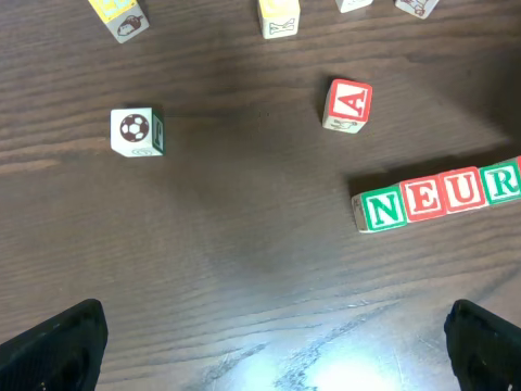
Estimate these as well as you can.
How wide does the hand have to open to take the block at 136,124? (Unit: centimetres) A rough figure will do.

I'd estimate 4 cm.

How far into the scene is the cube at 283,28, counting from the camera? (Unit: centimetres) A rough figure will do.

Looks like 28 cm.

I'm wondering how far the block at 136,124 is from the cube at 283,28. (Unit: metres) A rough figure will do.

Best guess: 0.14 m.

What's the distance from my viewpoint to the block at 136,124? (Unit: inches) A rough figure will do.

10 in or so.

